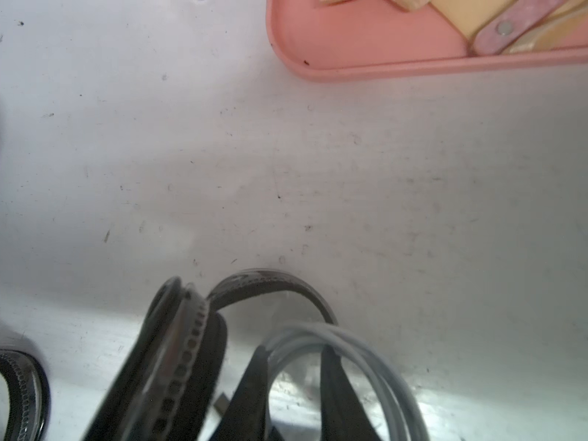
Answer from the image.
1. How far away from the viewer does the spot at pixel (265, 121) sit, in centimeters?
14.2 cm, roughly.
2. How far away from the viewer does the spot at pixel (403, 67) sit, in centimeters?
12.0 cm, roughly.
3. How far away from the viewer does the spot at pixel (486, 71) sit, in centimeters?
11.7 cm, roughly.
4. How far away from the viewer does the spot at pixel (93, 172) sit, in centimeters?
17.0 cm, roughly.
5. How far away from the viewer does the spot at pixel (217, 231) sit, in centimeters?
14.5 cm, roughly.
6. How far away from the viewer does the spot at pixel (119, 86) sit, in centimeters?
17.0 cm, roughly.
